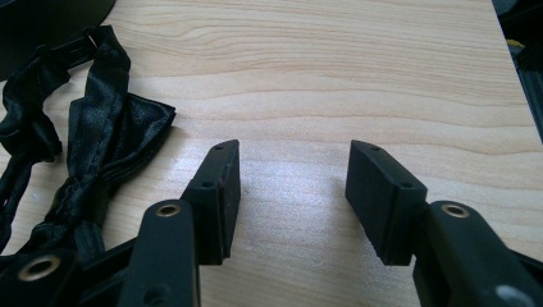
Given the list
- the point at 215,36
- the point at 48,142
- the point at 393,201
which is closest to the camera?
the point at 393,201

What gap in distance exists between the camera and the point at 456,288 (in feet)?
0.160

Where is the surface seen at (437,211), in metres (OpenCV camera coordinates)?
(0.038, 0.013, 0.064)

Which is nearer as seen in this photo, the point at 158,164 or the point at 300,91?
the point at 158,164

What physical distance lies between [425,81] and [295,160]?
0.083 metres

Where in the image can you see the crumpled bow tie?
(96, 137)

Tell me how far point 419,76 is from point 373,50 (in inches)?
1.10

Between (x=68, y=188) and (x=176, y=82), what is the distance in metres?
0.069

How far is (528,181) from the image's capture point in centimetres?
11.4

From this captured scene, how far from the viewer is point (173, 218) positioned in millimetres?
63

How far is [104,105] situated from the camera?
0.349 ft

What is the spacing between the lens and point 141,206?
0.355 feet

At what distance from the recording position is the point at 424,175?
0.377 feet

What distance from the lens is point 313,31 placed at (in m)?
0.160

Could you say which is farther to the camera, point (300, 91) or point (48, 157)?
point (300, 91)

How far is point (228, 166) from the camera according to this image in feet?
0.261

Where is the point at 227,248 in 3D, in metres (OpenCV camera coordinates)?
(-0.012, 0.026, 0.075)

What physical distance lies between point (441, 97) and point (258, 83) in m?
0.090
